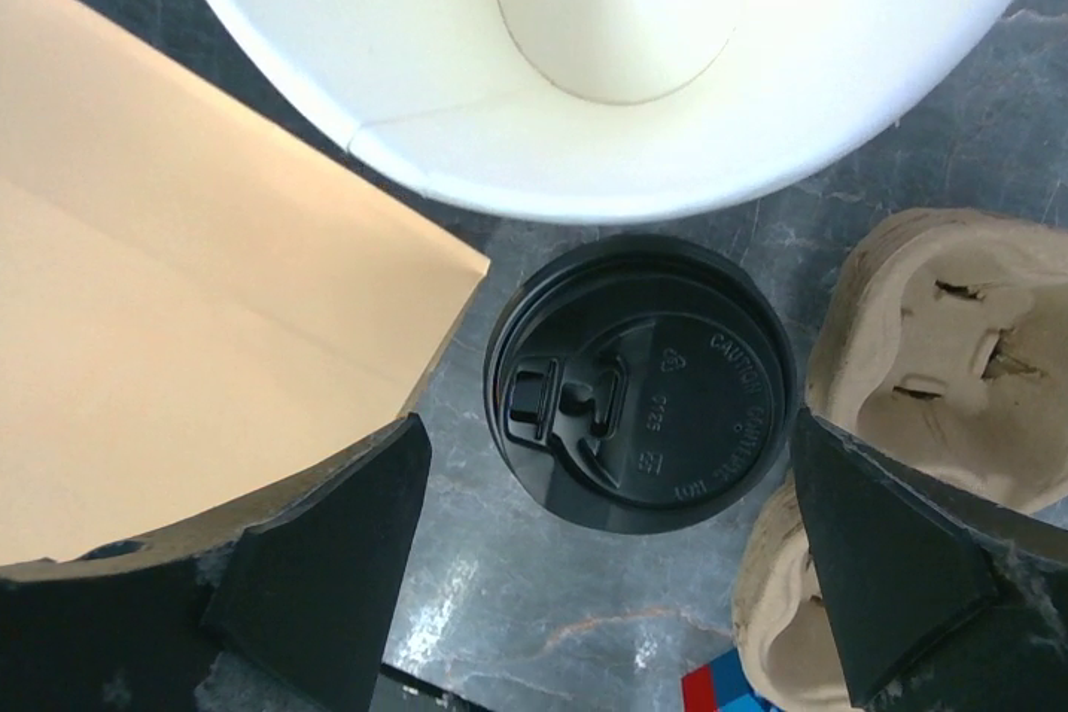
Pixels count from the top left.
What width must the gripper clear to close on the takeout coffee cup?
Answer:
8.5 cm
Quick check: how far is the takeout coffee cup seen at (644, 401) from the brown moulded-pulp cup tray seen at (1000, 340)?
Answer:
16.9 cm
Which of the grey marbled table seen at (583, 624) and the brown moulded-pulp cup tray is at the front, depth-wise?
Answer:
The brown moulded-pulp cup tray
